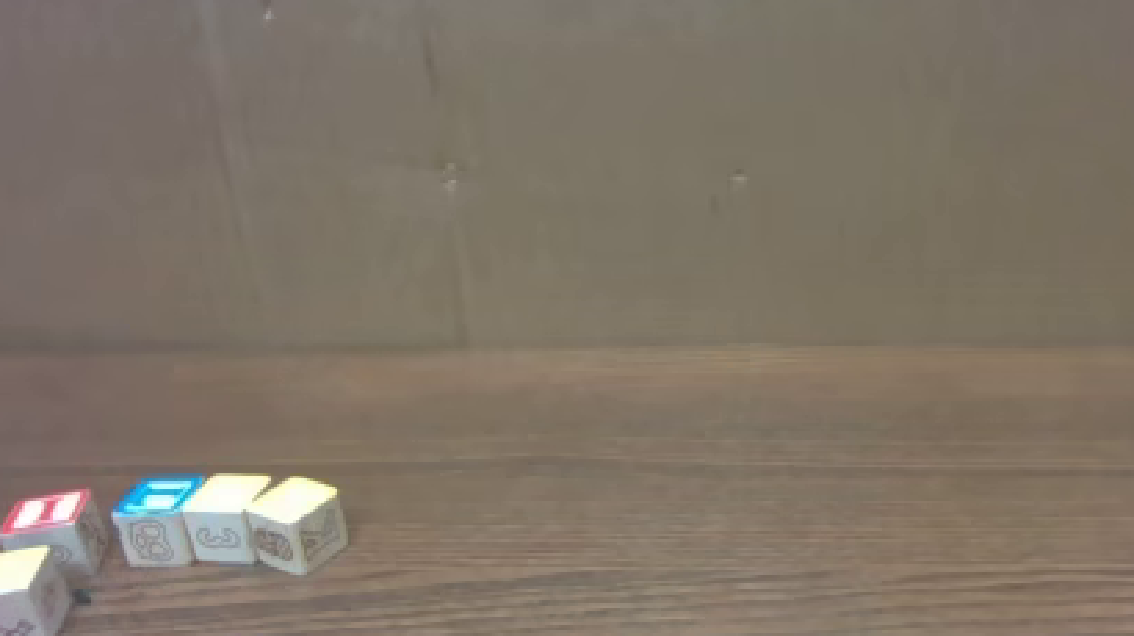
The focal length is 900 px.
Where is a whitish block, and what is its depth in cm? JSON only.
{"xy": [297, 526], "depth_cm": 40.0}
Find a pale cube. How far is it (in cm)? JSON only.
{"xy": [56, 521], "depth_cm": 39.9}
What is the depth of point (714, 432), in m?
0.526
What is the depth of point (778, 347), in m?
0.633
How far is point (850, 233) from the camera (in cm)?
59.9
